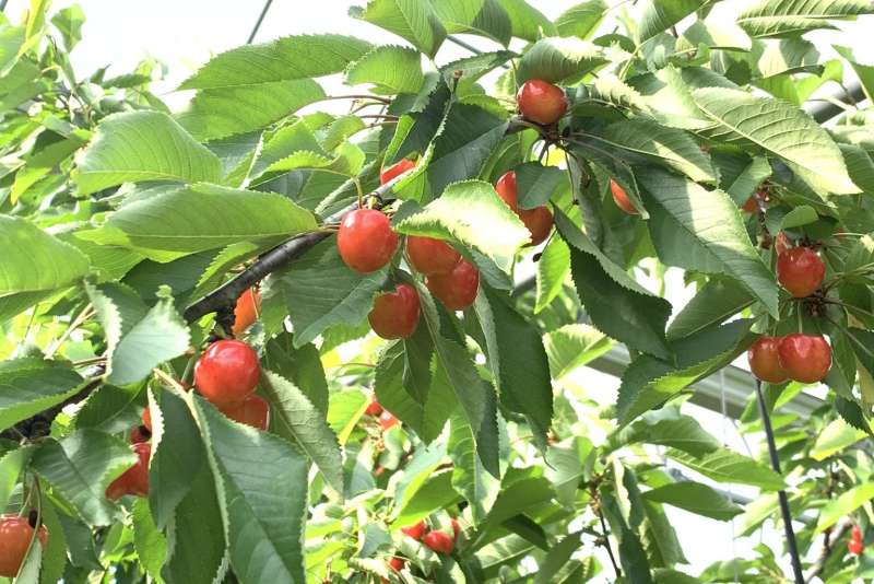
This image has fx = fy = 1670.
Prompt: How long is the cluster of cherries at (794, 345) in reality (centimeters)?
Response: 6.2 cm

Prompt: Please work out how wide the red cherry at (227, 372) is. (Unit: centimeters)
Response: 2.3 cm

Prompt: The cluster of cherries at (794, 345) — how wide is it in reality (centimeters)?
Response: 3.1 cm

